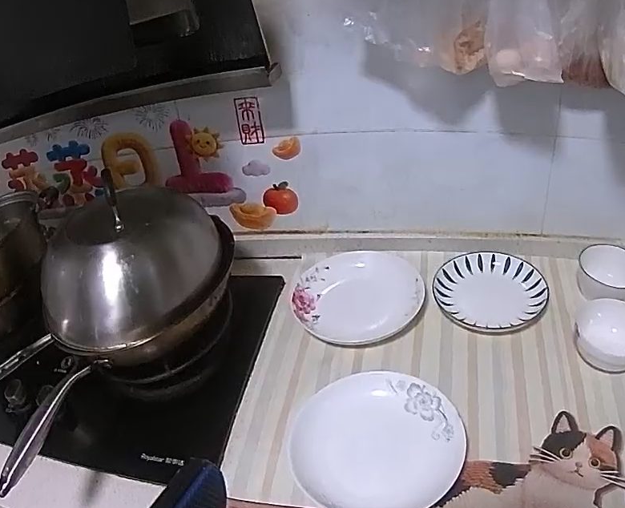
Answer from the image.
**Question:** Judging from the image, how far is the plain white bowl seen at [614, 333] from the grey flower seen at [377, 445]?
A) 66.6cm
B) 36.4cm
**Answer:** B

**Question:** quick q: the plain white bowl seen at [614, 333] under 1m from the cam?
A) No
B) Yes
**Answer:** B

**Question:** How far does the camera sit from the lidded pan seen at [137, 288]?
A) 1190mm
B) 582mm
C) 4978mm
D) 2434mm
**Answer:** B

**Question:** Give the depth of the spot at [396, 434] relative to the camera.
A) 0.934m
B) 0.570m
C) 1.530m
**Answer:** B

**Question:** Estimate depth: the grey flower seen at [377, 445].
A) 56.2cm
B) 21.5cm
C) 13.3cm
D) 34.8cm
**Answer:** A

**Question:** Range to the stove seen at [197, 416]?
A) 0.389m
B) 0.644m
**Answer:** B

